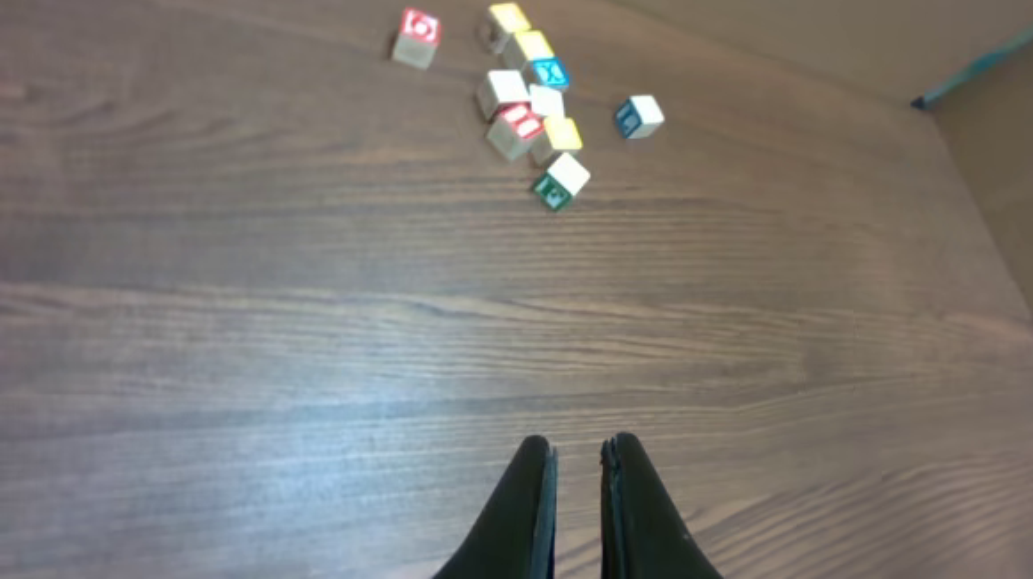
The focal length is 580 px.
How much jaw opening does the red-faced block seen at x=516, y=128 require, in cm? I'd say 3.5 cm.
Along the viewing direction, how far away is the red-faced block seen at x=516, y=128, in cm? I'd estimate 45.8 cm.
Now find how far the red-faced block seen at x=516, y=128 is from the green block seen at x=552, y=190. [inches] Around 2.2 in.
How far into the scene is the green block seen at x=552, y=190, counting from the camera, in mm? It's about 467 mm away.
